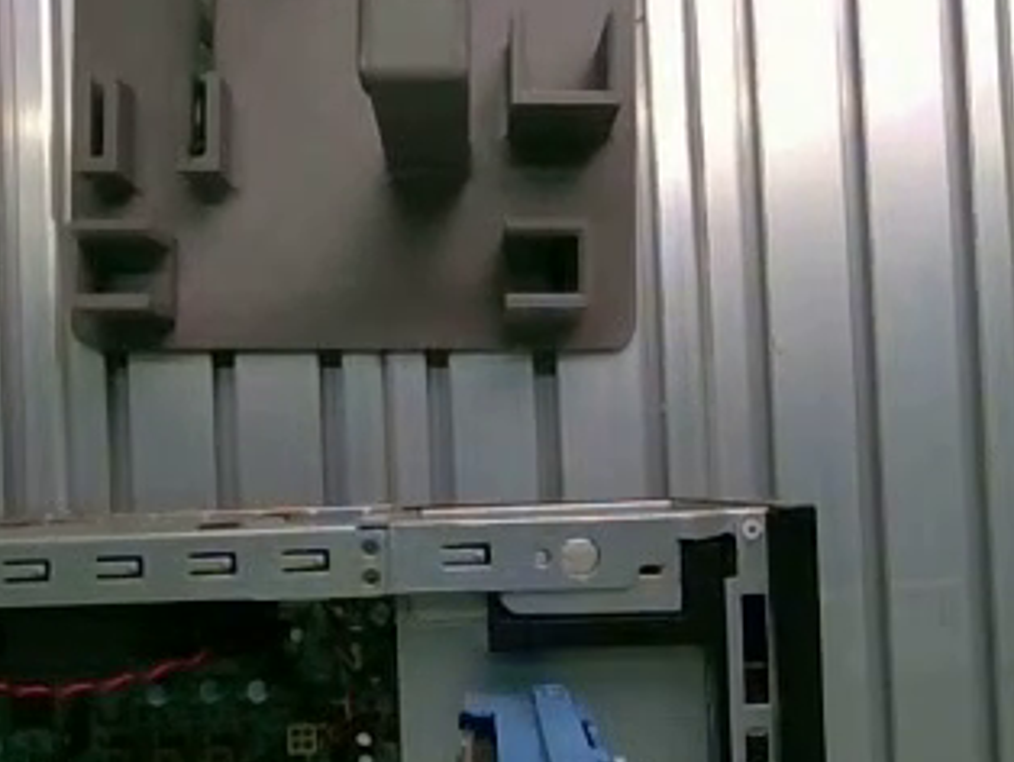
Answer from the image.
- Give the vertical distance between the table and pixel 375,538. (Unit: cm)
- About 17.2 cm
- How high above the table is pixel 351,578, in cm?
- About 17.2 cm
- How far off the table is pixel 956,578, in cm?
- About 0.0 cm
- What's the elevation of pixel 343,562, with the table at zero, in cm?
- About 17.2 cm
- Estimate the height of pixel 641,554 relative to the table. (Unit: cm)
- About 17.2 cm
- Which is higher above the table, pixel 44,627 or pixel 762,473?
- Pixel 44,627
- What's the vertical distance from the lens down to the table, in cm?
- About 47.3 cm
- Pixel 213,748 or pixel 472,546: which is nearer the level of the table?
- Pixel 213,748
